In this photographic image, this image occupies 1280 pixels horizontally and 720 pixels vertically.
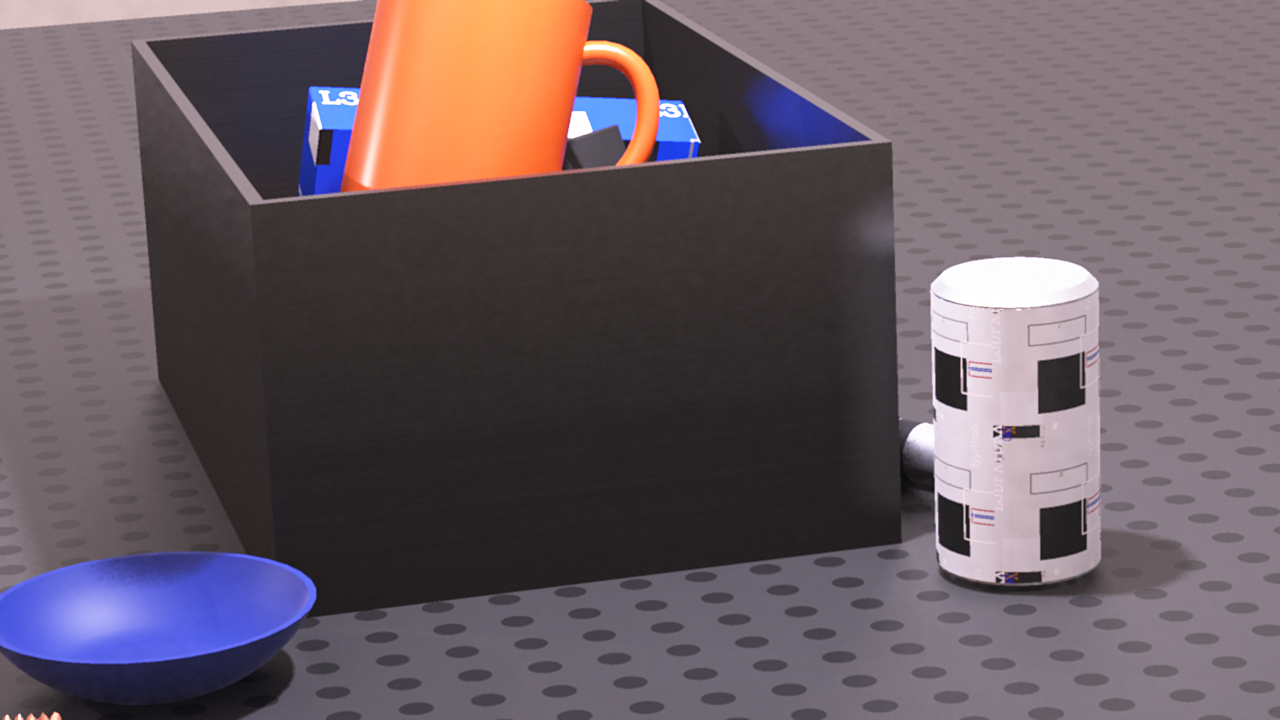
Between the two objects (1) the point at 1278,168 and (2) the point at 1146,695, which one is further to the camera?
(1) the point at 1278,168

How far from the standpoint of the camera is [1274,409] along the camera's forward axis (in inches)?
65.17

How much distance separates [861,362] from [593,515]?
0.413 feet

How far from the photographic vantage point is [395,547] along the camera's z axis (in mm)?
1437

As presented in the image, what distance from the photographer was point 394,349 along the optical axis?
1417 millimetres

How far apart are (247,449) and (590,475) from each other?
143mm

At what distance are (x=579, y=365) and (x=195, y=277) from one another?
23.1 cm

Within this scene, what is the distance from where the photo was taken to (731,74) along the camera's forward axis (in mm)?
1648

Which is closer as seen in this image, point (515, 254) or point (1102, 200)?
point (515, 254)

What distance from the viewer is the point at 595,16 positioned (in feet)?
5.880

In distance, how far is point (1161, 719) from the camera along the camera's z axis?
1.291 meters

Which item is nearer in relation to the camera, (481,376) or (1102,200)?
(481,376)

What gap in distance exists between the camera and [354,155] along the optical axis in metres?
1.487

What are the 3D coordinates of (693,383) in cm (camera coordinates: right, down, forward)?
(2.2, 0.9, 145.2)

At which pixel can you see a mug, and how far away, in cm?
[480,91], 146.4 cm

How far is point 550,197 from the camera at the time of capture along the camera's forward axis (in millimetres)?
1417

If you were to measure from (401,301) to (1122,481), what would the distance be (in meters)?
0.345

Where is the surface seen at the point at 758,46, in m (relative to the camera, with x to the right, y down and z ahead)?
(0.085, -0.224, 2.573)
